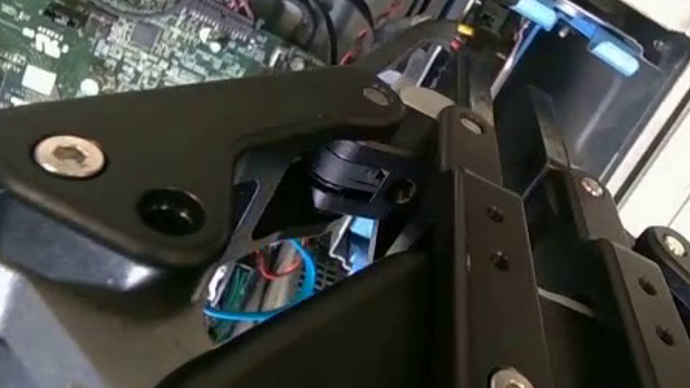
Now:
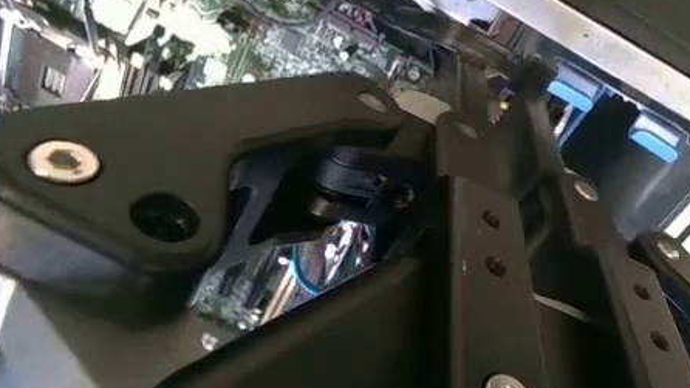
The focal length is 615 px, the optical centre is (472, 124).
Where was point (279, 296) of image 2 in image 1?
hidden
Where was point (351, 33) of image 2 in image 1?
[222, 21]
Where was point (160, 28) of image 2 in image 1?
out of view
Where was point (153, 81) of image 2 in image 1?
out of view
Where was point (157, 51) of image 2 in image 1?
out of view
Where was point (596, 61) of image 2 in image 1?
out of view
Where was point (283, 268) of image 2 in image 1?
hidden
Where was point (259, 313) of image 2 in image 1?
out of view
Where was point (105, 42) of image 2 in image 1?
out of view
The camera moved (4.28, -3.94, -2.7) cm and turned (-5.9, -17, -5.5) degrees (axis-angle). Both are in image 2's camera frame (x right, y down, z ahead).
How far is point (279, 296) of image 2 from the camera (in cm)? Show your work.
Match in image 1: hidden, so can't triangulate
Depth by eye: about 44.5 cm
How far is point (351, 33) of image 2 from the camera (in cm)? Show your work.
Match in image 1: (222, 21)
Lens distortion: small
Without the rotation = (222, 21) rotated by (5.9, 17, 5.5) degrees = (427, -50)
Parallax in y = -50 - 33 = -83 px
Pixels from centre = -50 - 124 = -174 px
Depth = (focal length * move down - pixels from centre * move ahead) / parallax = (615 * (-3.94) - (-174) * (-2.7)) / (-83) = (-2423.1 - 469.8) / (-83) = -2892.9 / (-83) = 34.9 cm
